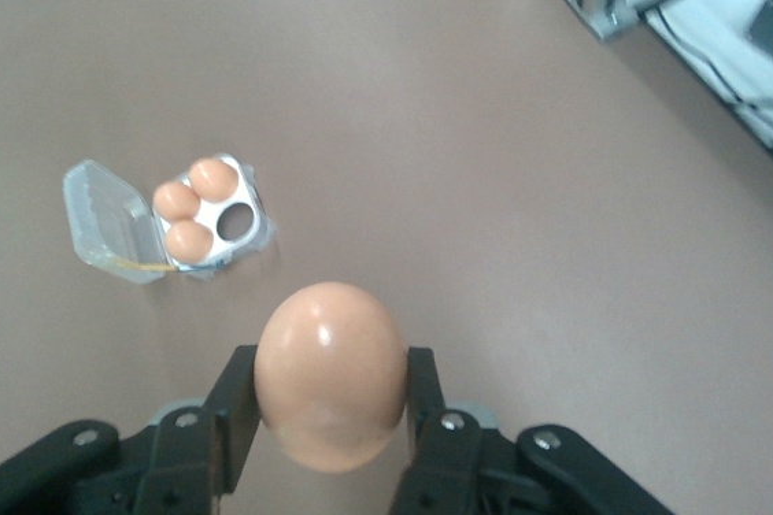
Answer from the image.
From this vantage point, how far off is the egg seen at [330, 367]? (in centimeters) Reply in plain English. Looking through the camera, the egg seen at [330, 367] is about 13.1 centimeters away.
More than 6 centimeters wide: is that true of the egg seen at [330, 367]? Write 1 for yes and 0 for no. 0
